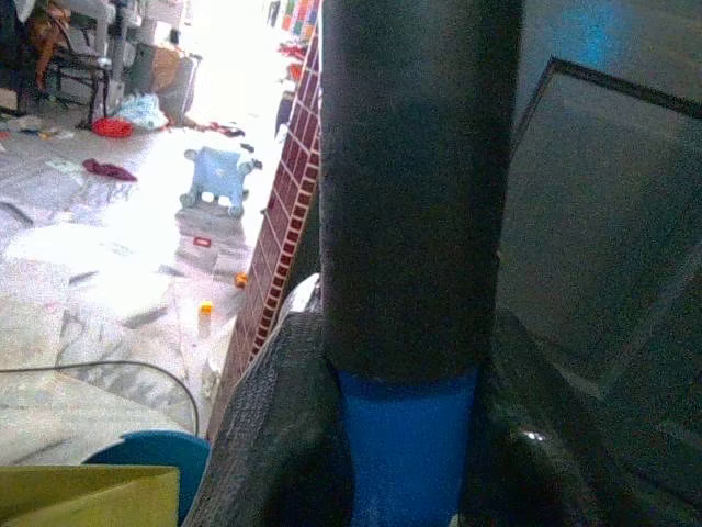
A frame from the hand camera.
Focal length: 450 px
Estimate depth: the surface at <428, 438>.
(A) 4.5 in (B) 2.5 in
B
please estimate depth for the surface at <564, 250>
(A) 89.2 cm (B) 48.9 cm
B
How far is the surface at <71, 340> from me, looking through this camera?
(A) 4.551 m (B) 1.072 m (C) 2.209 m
B
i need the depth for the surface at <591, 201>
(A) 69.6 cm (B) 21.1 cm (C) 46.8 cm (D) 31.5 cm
C
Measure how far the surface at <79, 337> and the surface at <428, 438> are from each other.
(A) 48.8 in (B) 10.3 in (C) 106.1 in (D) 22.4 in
A
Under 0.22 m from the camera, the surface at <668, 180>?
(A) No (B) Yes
A
